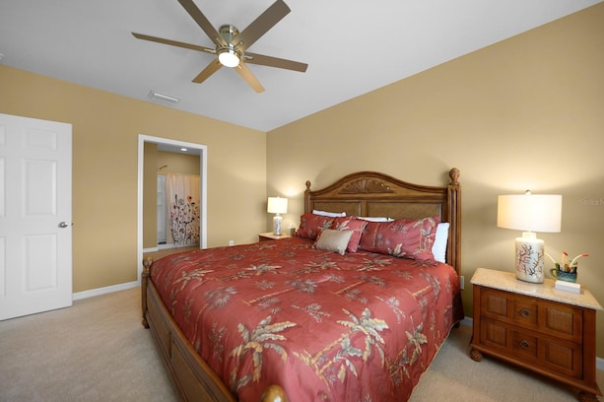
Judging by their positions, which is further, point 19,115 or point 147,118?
point 147,118

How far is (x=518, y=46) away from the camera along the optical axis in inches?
83.5

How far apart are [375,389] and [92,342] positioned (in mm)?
2428

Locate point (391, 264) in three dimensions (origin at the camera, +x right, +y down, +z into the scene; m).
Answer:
(0.75, 0.53, 1.97)

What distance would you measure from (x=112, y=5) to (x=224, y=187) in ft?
9.31

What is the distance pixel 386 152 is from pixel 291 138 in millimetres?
1937

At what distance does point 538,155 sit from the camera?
6.64 feet

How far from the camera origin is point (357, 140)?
10.8 ft

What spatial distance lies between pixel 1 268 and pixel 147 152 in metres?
3.38

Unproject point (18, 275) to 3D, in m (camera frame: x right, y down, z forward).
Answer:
(-3.02, 0.79, 2.46)

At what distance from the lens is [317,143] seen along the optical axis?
12.7 feet

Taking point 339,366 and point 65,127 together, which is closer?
point 339,366

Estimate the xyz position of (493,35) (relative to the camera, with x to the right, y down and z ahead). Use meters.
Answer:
(1.73, -1.49, 2.14)

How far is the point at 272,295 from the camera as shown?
1.26 metres

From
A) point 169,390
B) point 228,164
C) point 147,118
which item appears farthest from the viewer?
point 228,164

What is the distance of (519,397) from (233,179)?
4342mm

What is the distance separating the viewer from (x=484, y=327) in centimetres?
181

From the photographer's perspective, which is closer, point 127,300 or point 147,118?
point 127,300

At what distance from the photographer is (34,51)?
2322 millimetres

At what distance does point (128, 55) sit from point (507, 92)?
3.72m

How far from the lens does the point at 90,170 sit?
10.0 feet

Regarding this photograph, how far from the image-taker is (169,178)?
20.0 feet

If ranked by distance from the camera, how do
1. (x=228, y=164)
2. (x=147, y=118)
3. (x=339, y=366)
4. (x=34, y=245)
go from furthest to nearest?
1. (x=228, y=164)
2. (x=147, y=118)
3. (x=34, y=245)
4. (x=339, y=366)
